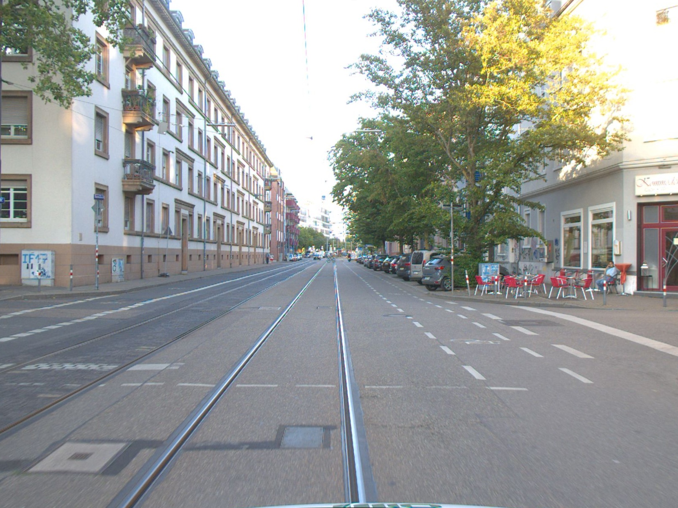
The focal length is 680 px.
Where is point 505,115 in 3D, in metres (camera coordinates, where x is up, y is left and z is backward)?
(5.16, -6.48, -26.50)

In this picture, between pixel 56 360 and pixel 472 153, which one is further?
pixel 472 153

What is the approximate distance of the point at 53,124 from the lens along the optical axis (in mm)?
27474

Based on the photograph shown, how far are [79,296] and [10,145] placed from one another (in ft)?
22.6

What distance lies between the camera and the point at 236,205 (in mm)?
73486

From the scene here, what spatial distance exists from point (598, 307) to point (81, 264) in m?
20.0

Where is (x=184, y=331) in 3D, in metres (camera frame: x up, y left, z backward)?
(-1.47, 3.10, -13.75)

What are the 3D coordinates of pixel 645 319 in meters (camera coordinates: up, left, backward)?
(-1.49, -7.24, -16.06)

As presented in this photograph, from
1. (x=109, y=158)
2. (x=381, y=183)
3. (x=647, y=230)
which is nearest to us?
(x=647, y=230)

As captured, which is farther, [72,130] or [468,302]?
[72,130]

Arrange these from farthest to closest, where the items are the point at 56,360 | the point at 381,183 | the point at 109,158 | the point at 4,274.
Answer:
the point at 381,183 → the point at 109,158 → the point at 4,274 → the point at 56,360

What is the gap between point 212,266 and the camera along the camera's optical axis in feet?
193

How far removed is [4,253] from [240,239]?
50.6 m

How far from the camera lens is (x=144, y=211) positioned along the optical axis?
123 feet

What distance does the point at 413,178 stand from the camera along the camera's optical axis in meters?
43.7

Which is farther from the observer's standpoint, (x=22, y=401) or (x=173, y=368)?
(x=173, y=368)

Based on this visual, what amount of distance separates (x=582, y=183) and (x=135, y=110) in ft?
70.6

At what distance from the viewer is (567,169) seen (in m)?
31.3

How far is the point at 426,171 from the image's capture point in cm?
4236

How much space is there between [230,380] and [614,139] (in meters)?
17.9

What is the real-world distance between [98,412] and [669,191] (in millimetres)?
22286

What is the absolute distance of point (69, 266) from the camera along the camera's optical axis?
1082 inches

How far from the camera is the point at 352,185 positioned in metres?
59.5
